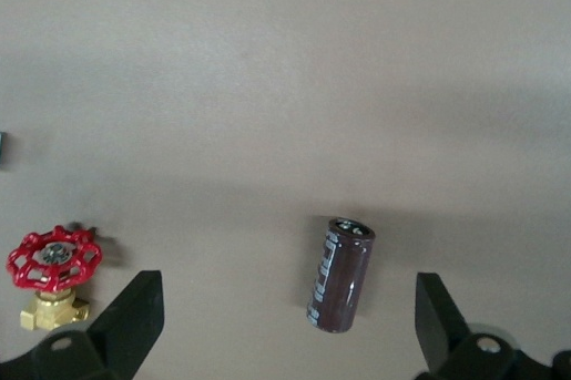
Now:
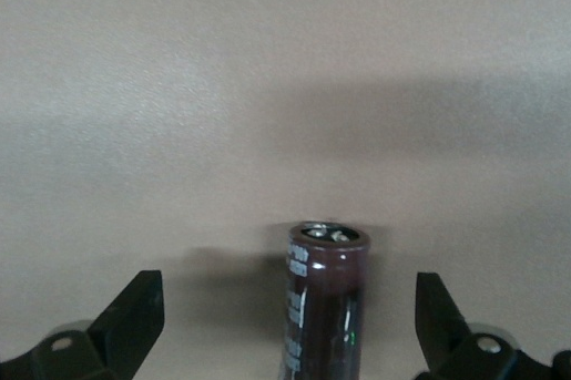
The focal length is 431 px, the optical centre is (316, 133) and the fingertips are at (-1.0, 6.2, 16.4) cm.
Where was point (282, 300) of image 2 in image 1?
[316, 261]
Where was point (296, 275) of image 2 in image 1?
[328, 248]
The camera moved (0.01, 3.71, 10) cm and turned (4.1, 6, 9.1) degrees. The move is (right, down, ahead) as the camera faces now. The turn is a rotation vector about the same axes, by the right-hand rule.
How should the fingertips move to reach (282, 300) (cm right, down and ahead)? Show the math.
Same point in image 1: (316, 261)
Lens distortion: small, but the shift is too small to rely on once the turn is undone
Depth by eye ~ 17.1 cm
Right of the camera = (x - centre x) * depth / focal length = (282 - 316) * 17.1 / 431 = -1.3 cm
Down from the camera = (y - centre y) * depth / focal length = (300 - 133) * 17.1 / 431 = 6.6 cm
Offset = (right, down, depth) - fingertips = (-1.3, 6.6, 17.1) - (-1.0, 6.2, 16.4) = (-0.3, 0.4, 0.7) cm
If I closed now, would that point be between the fingertips? maybe
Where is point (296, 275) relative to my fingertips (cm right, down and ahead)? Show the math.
Same point in image 1: (328, 248)
Lens distortion: small
Without the rotation = (328, 248) rotated by (-4.1, -6, -9.1) degrees = (304, 282)
Shift in x = 304 - 296 = 8 px, too small to triangulate
Depth by eye ~ 14.5 cm
Right of the camera = (x - centre x) * depth / focal length = (296 - 316) * 14.5 / 431 = -0.7 cm
Down from the camera = (y - centre y) * depth / focal length = (275 - 133) * 14.5 / 431 = 4.8 cm
Offset = (right, down, depth) - fingertips = (-0.7, 4.8, 14.5) - (-1.0, 6.2, 16.4) = (0.3, -1.4, -1.9) cm
If I closed now, would that point be between the fingertips? maybe
